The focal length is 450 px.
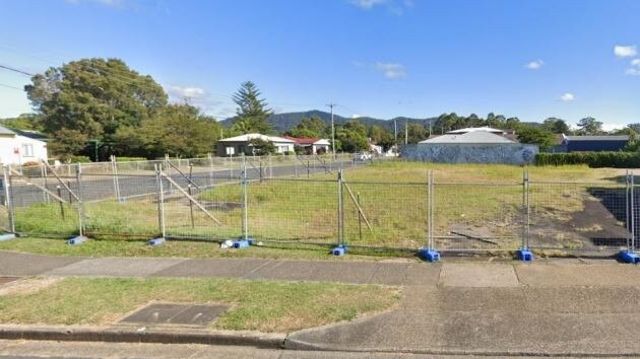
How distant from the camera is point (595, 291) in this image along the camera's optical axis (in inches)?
246

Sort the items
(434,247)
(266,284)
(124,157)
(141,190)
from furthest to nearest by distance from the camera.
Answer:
(124,157) > (141,190) > (434,247) > (266,284)

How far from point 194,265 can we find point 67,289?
6.94 ft

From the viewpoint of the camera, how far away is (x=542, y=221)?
13.0 meters

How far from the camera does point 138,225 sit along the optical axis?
11570 millimetres

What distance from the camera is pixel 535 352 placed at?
181 inches

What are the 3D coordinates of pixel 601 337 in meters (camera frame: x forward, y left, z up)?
(4.86, -3.04, -1.70)

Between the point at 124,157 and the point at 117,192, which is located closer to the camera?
the point at 117,192

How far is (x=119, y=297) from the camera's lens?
6398 millimetres

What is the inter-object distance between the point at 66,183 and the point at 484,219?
13.1 m

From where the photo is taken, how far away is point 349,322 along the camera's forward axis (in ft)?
17.6

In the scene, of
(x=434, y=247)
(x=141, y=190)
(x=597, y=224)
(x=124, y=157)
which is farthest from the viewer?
(x=124, y=157)

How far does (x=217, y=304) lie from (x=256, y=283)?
97 cm

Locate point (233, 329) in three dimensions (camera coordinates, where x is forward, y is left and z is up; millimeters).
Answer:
(5227, 1008, -1740)

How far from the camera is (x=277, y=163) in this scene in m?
49.8

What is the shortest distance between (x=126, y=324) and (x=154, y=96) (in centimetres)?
6923

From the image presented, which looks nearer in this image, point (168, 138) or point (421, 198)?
point (421, 198)

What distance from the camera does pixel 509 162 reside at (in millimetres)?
51844

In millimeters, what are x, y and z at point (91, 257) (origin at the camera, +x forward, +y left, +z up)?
(9070, 4595, -1566)

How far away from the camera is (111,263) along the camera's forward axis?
8.58 meters

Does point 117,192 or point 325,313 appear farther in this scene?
point 117,192

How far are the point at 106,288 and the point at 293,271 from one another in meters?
2.92

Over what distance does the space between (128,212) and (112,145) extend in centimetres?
4678
